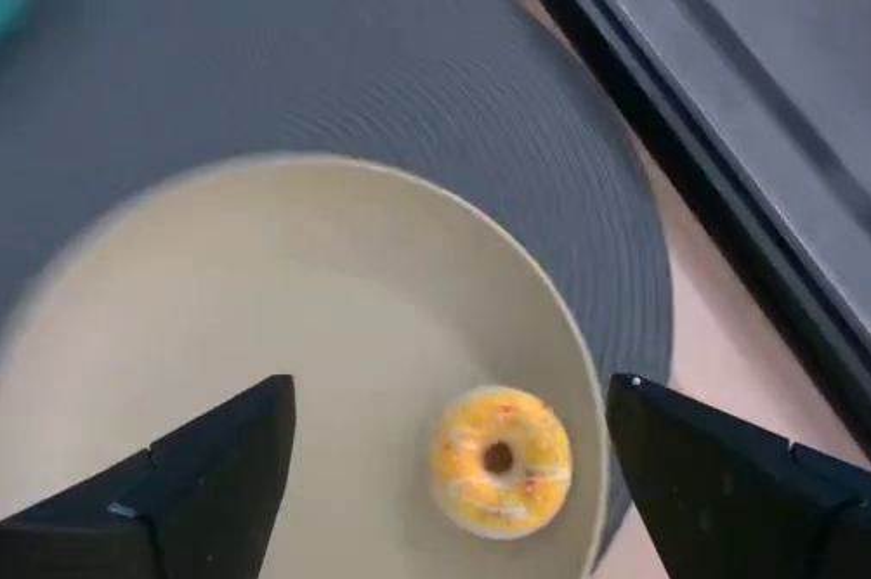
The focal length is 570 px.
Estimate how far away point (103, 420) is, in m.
0.193
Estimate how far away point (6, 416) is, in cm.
17.2
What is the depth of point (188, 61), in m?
0.250
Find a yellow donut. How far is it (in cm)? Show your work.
Position in the image: (502, 458)
Opposite edges: (501, 387), (501, 538)
Size in pixels = 538 - 387 = 151 px
Real size: about 5.0 cm
Distance = focal length * real size / size in pixels = 570 * 5.0 / 151 = 18.9 cm
